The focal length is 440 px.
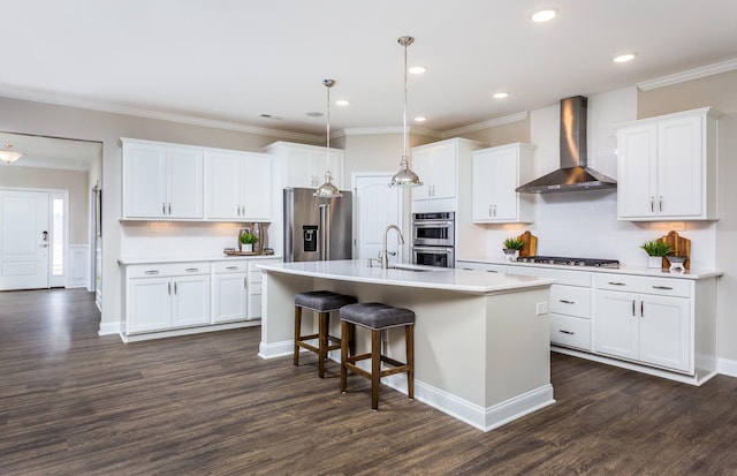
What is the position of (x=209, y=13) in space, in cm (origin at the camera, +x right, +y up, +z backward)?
(-109, 154, -302)

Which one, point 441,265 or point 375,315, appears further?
point 441,265

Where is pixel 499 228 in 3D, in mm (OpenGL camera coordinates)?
(1737, 122, -5867)

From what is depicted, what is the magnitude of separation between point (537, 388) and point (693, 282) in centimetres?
164

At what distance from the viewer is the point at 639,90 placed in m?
4.45

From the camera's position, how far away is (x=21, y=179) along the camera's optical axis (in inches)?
360

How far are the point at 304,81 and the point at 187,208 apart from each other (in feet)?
7.54

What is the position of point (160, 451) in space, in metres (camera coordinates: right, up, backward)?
(-1.19, -1.22, -2.53)

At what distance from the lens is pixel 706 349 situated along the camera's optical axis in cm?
377

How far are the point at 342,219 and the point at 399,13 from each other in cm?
351

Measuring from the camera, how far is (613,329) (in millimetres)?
4055

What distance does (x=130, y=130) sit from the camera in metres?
5.44

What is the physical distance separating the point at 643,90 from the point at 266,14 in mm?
3716

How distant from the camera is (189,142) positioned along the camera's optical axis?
584 centimetres

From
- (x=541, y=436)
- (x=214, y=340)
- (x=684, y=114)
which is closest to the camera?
(x=541, y=436)

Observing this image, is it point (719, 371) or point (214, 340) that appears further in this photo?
point (214, 340)

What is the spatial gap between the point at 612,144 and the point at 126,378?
522cm

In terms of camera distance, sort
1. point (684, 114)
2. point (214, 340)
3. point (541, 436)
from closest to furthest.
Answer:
point (541, 436)
point (684, 114)
point (214, 340)

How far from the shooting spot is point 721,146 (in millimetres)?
3869

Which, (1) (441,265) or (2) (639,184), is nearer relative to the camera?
(2) (639,184)

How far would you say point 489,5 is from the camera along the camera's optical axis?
9.53 feet

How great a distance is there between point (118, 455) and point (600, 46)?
4.40 meters

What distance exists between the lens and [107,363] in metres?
4.19
